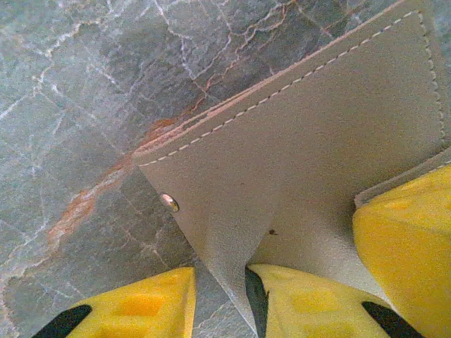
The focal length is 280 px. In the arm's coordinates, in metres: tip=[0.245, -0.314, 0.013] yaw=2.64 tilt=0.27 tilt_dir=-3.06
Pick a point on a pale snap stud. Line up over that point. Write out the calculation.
Pale snap stud: pixel (170, 203)
Going straight down, the gripper lands at: (225, 272)
Offset right in the picture ≈ -0.016 m
Offset up in the picture ≈ 0.030 m
Picture right, in the arm's axes = (cos(yaw), sin(yaw)) = (cos(2.64), sin(2.64)) = (-0.877, 0.481)
Picture up, in the arm's axes = (-sin(yaw), cos(yaw)) = (-0.481, -0.877)
Move = offset right · picture right + offset up · picture up = -0.016 · (-0.877, 0.481) + 0.030 · (-0.481, -0.877) = (0.000, -0.034) m
New position = tip + move = (0.245, -0.314) + (0.000, -0.034) = (0.245, -0.348) m
Distance to move = √(0.000² + (-0.034)²) = 0.034 m
Lined up before the move (within 0.02 m)? 0.034 ≥ 0.02, so no
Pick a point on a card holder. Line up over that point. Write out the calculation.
Card holder: pixel (303, 148)
Going straight down, the gripper lands at: (225, 272)
Offset right in the picture ≈ 0.019 m
Offset up in the picture ≈ 0.044 m
Picture right, in the arm's axes = (cos(yaw), sin(yaw)) = (cos(2.64), sin(2.64)) = (-0.877, 0.481)
Picture up, in the arm's axes = (-sin(yaw), cos(yaw)) = (-0.481, -0.877)
Move = offset right · picture right + offset up · picture up = 0.019 · (-0.877, 0.481) + 0.044 · (-0.481, -0.877) = (-0.038, -0.029) m
New position = tip + move = (0.245, -0.314) + (-0.038, -0.029) = (0.207, -0.343) m
Distance to move = √((-0.038)² + (-0.029)²) = 0.048 m
Lined up before the move (within 0.02 m)? 0.048 ≥ 0.02, so no
